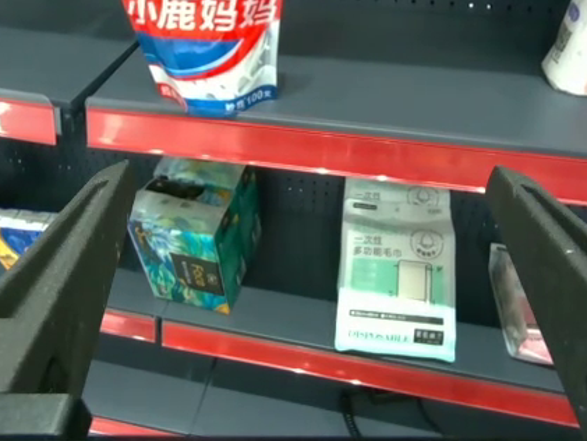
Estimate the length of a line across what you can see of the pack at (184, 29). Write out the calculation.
Physical span ≈ 13.4 cm
Edges: (134, 29), (278, 29)
Apparent span = 278 - 134 = 144 px
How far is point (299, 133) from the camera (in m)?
0.432
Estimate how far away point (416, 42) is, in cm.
56.2
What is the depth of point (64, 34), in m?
0.599
